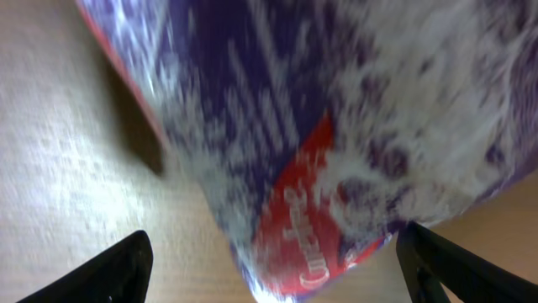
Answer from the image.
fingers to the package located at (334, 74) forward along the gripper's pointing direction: 1.2 centimeters.
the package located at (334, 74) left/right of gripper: Right.
